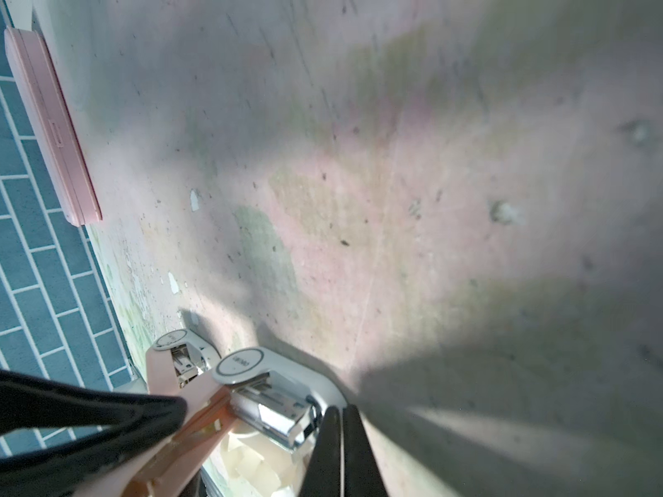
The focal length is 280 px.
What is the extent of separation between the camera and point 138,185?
0.728ft

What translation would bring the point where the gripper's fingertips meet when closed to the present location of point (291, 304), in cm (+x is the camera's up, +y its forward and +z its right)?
(3.3, 2.0, -1.7)

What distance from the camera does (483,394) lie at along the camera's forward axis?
2.51 inches

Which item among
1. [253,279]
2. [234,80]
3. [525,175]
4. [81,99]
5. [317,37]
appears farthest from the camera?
[81,99]

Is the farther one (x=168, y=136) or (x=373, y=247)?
(x=168, y=136)

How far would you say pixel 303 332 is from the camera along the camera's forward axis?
11.1cm

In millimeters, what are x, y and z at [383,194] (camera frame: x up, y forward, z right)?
(12, 70, 13)

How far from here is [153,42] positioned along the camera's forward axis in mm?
140

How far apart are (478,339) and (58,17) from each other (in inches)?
15.36

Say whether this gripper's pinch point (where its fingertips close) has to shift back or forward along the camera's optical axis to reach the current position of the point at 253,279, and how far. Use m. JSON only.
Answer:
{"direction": "forward", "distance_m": 0.036}

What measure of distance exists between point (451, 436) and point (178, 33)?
0.555 ft

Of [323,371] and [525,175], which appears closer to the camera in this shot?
[525,175]

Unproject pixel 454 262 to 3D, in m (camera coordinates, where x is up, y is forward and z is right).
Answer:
(-0.003, 0.061, 0.028)

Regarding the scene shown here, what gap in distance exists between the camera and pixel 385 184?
0.069 meters

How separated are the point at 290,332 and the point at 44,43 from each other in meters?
0.439

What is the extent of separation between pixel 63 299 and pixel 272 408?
27.90 inches

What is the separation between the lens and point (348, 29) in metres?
0.067

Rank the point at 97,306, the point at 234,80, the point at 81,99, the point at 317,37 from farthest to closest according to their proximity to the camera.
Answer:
1. the point at 97,306
2. the point at 81,99
3. the point at 234,80
4. the point at 317,37

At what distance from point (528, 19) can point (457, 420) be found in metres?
0.080

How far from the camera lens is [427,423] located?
0.078 m

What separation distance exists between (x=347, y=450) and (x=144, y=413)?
6.6cm

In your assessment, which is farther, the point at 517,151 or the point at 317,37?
the point at 317,37

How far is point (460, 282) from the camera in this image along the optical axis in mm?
62

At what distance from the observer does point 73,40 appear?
241mm

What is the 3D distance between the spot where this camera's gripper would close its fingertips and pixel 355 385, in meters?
0.012

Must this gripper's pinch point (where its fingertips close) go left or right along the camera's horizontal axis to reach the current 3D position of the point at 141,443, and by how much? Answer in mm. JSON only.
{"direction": "left", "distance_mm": 58}

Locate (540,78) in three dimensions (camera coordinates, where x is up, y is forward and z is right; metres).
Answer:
(0.025, 0.045, 0.034)
